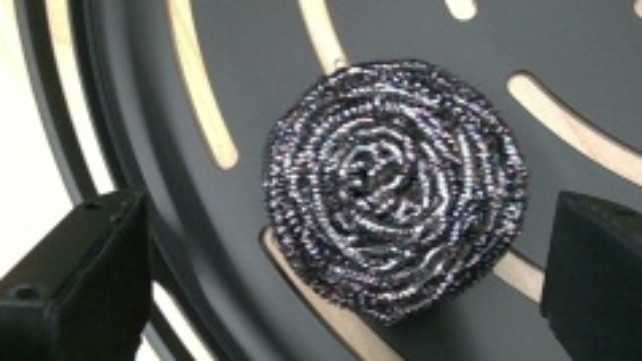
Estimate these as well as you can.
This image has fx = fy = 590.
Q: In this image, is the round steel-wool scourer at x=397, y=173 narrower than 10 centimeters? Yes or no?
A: yes
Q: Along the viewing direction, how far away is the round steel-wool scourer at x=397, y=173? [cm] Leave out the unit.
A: 12.4
